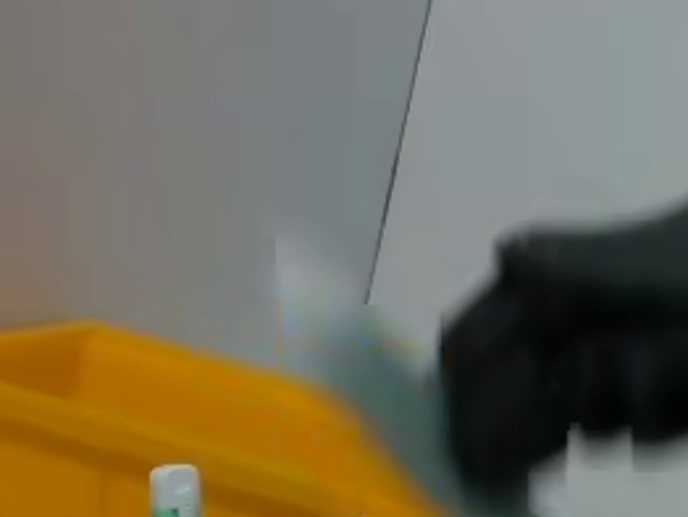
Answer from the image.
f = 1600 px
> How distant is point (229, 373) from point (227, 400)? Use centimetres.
around 1 centimetre
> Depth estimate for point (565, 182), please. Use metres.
around 0.94 metres
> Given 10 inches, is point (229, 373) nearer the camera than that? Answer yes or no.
no
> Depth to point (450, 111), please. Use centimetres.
around 96 centimetres
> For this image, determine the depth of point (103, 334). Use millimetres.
around 694 millimetres
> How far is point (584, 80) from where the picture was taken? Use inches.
around 37 inches
